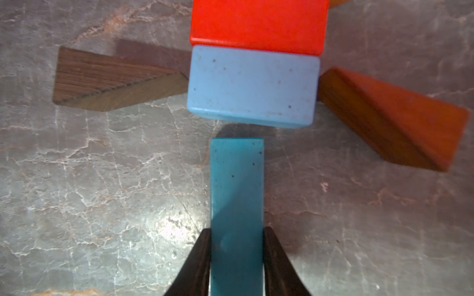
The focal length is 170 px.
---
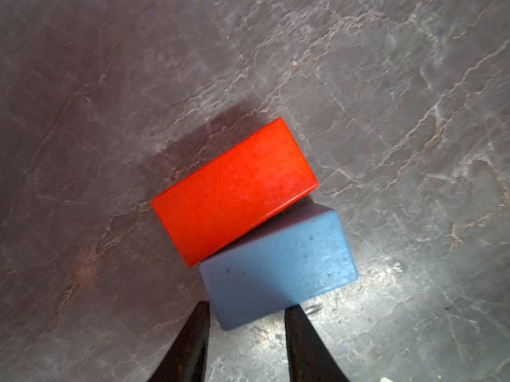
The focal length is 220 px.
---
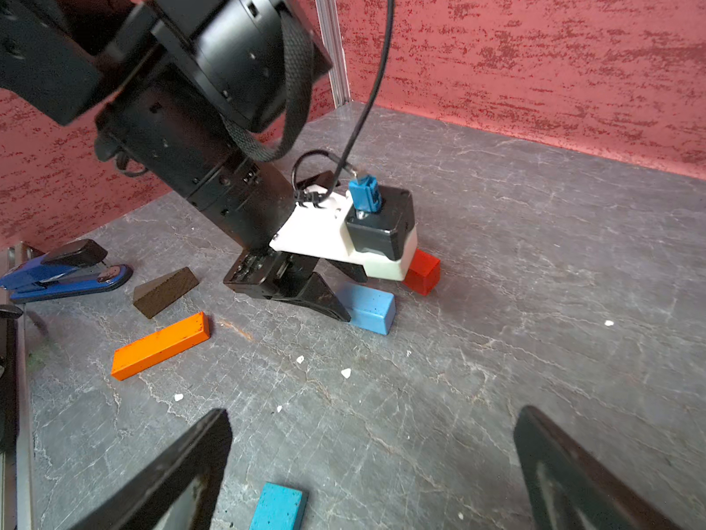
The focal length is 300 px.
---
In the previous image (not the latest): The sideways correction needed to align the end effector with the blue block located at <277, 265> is 0.01 meters to the right.
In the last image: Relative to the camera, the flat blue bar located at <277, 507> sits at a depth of 0.20 meters.
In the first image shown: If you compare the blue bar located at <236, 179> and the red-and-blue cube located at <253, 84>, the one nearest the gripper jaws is the blue bar.
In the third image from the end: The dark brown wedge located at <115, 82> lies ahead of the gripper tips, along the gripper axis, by 0.02 meters.
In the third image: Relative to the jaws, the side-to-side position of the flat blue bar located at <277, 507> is 0.06 meters to the left.
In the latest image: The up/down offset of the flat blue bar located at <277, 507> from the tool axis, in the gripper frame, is 0.14 meters down.
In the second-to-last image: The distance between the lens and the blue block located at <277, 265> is 0.08 meters.
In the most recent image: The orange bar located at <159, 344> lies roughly 0.30 meters from the fingertips.
